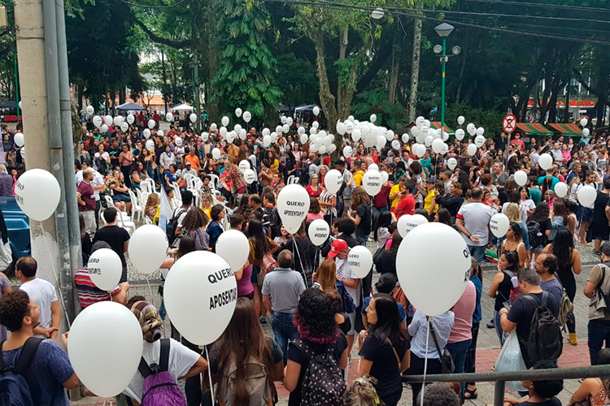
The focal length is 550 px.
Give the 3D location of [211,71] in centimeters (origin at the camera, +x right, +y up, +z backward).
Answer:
(-500, 709, -2972)

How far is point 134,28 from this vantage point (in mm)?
36344

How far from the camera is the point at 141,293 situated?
28.4 ft

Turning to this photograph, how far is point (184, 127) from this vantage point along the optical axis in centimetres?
3662

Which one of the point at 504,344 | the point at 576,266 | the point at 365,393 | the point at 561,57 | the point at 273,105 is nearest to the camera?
the point at 365,393

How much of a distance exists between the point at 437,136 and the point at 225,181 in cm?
828

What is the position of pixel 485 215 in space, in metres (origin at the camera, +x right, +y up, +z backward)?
(2.76, -0.19, -8.50)

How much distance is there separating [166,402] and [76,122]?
10.4 meters

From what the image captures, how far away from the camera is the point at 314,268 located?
7.11m

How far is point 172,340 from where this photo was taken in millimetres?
3762

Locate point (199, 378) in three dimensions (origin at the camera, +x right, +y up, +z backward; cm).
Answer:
(-83, -139, -438)

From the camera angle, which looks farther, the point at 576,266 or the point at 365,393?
the point at 576,266

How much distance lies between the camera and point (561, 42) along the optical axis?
112 feet

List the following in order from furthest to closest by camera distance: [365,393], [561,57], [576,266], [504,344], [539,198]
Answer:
[561,57] > [539,198] > [576,266] > [504,344] > [365,393]

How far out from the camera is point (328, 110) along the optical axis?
88.4 feet

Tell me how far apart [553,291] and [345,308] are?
2.06 metres

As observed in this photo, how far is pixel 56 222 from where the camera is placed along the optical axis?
18.5ft

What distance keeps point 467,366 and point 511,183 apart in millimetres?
5119

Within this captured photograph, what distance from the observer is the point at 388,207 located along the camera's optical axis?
11.2 metres

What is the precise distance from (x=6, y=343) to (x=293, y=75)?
1164 inches

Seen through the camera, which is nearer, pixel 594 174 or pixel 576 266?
pixel 576 266

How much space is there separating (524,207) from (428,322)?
601cm

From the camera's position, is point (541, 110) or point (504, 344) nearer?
point (504, 344)
